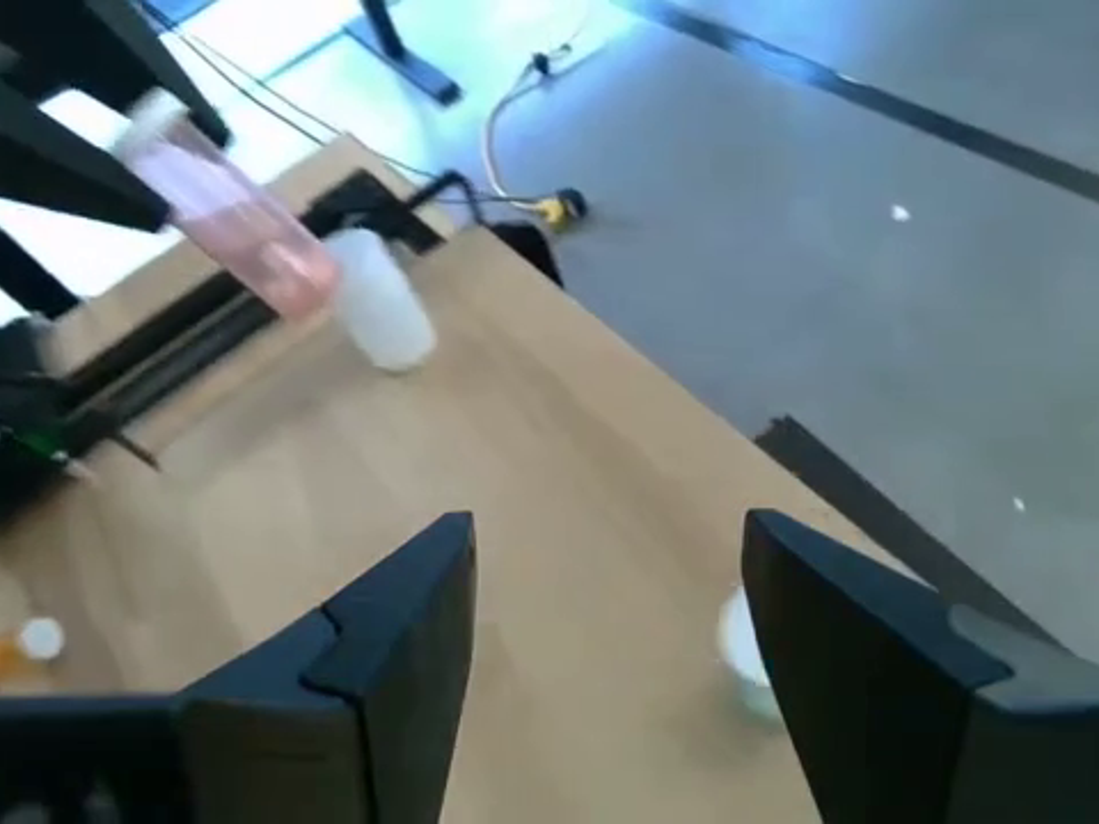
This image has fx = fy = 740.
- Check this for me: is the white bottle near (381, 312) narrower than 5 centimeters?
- Yes.
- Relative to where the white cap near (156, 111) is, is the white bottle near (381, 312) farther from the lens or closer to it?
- Farther.
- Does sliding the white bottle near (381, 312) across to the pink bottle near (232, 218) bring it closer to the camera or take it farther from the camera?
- Closer.
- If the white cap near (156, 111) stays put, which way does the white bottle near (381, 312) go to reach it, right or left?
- Left.
